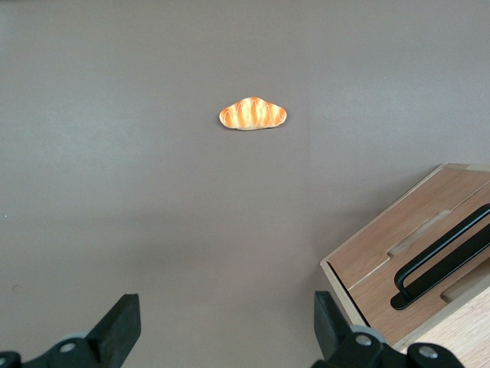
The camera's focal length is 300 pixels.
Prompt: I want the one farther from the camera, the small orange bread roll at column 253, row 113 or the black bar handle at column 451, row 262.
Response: The small orange bread roll

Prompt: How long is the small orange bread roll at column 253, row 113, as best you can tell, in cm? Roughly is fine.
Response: ~13 cm

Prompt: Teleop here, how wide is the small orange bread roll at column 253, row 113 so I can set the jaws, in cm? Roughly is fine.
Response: ~6 cm

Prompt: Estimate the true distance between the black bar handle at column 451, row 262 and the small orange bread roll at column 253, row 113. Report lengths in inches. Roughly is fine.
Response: ~16 in

